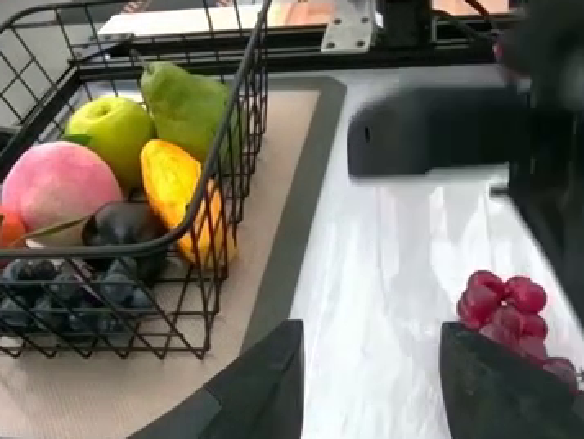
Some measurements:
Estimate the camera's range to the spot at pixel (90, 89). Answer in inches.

23.8 inches

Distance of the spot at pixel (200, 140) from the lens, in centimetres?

40.3 centimetres

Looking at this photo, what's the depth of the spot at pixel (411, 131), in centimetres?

14.3 centimetres

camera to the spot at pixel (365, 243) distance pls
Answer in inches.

14.7 inches

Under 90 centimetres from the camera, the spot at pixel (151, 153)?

yes

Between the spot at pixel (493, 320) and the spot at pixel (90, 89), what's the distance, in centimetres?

50.7 centimetres

